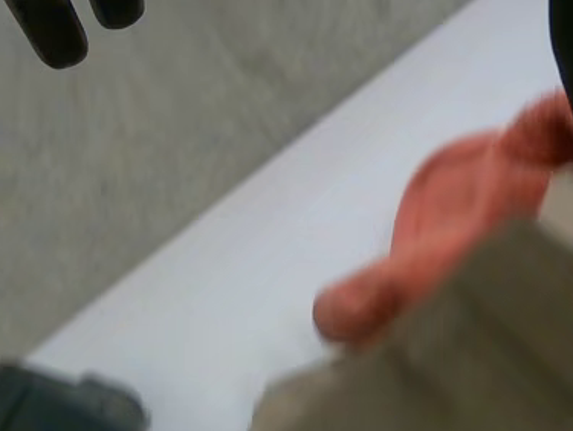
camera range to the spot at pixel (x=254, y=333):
18 inches.
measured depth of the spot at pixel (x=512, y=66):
22 inches.
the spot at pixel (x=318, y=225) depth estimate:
21 inches.
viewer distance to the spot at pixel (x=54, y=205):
27 inches.
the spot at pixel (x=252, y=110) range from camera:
30 inches.
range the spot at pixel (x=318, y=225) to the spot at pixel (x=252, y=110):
11 inches.
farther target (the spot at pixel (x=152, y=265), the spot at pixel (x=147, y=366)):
The spot at pixel (x=152, y=265).
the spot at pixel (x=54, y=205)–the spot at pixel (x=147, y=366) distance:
11 inches.
